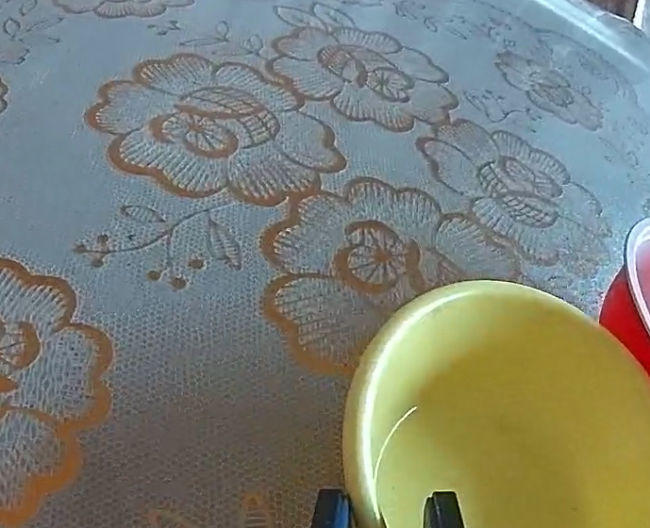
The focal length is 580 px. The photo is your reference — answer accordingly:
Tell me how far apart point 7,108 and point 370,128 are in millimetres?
171

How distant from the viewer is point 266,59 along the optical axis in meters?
0.297

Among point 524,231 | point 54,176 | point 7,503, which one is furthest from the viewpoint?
point 524,231

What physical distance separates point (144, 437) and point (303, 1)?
310mm

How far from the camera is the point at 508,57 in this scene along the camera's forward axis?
1.326 ft

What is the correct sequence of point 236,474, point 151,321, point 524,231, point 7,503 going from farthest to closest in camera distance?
point 524,231 → point 151,321 → point 236,474 → point 7,503

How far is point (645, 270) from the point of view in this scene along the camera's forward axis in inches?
8.33

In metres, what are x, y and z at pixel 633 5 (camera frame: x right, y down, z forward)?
(0.814, -0.754, 1.327)

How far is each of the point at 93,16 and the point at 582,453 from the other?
31.7 cm

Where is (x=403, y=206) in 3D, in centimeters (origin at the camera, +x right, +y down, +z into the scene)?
(3.3, -2.5, 24.7)

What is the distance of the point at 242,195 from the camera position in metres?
0.224

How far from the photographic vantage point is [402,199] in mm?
251

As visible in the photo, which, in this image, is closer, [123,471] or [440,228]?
[123,471]

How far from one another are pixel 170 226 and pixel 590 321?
0.146 m

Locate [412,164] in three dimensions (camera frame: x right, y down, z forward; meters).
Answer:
(0.041, -0.048, 0.271)

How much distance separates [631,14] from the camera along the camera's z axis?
1.342m

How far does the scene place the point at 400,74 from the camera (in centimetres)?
32.9

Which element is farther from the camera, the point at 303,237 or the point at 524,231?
the point at 524,231

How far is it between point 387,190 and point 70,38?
18.4 cm

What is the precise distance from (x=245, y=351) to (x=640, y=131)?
385 millimetres

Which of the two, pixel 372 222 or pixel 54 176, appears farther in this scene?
pixel 372 222

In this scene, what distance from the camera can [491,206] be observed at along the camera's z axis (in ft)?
0.881

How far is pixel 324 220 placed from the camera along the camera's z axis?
0.746 ft
